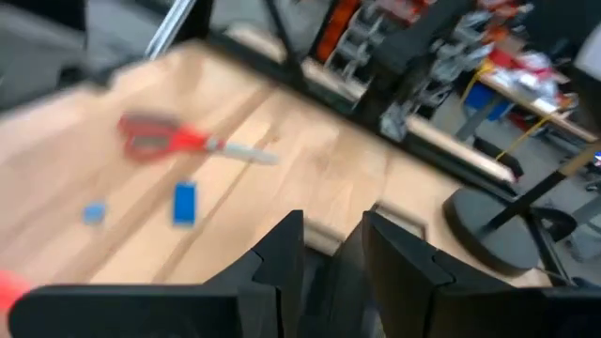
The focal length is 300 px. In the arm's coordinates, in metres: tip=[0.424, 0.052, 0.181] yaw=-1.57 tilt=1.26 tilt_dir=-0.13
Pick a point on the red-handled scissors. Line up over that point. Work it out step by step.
Red-handled scissors: pixel (183, 139)
Going straight down, the gripper lands: below the picture
Offset right in the picture ≈ -0.099 m
Offset up in the picture ≈ 0.232 m
Picture right, in the arm's axes = (cos(yaw), sin(yaw)) = (cos(-1.57), sin(-1.57)) = (0.001, -1.000)
Picture up, in the arm's axes = (-sin(yaw), cos(yaw)) = (1.000, 0.001)
Move = offset right × picture right + offset up × picture up = -0.099 × (0.001, -1.000) + 0.232 × (1.000, 0.001) = (0.232, 0.099) m
New position = tip + move = (0.424, 0.052) + (0.232, 0.099) = (0.656, 0.151) m
Distance to move = √(0.232² + 0.099²) = 0.252 m
Lined up before moving (within 0.02 m)? 0.252 ≥ 0.02, so no
